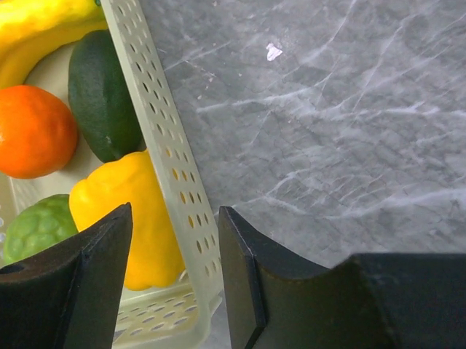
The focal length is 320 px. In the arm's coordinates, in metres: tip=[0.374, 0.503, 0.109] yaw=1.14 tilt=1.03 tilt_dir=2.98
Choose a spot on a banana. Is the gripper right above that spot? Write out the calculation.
Banana: at (15, 30)
Going straight down, the gripper lands at: (182, 212)
Error right in the picture ~ -0.146 m
Error up in the picture ~ 0.136 m
Picture right, in the arm's axes = (cos(yaw), sin(yaw)) = (cos(1.14), sin(1.14)) = (0.418, 0.909)
Picture up, in the arm's axes = (-sin(yaw), cos(yaw)) = (-0.909, 0.418)
Move = error right * picture right + error up * picture up = -0.146 * (0.418, 0.909) + 0.136 * (-0.909, 0.418) = (-0.185, -0.076) m
Goal = tip + move = (0.374, 0.503) + (-0.185, -0.076) = (0.189, 0.427) m
Length of the move = sqrt((-0.185)**2 + (-0.076)**2) = 0.200 m
Lined up (within 0.02 m)? 0.200 >= 0.02, so no
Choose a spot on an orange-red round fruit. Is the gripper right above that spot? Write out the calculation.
Orange-red round fruit: at (24, 129)
Going straight down, the gripper lands at: (182, 212)
Error right in the picture ~ -0.132 m
Error up in the picture ~ 0.058 m
Picture right, in the arm's axes = (cos(yaw), sin(yaw)) = (cos(1.14), sin(1.14)) = (0.418, 0.909)
Picture up, in the arm's axes = (-sin(yaw), cos(yaw)) = (-0.909, 0.418)
Move = error right * picture right + error up * picture up = -0.132 * (0.418, 0.909) + 0.058 * (-0.909, 0.418) = (-0.108, -0.096) m
Goal = tip + move = (0.374, 0.503) + (-0.108, -0.096) = (0.266, 0.407) m
Length of the move = sqrt((-0.108)**2 + (-0.096)**2) = 0.144 m
Lined up (within 0.02 m)? 0.144 >= 0.02, so no
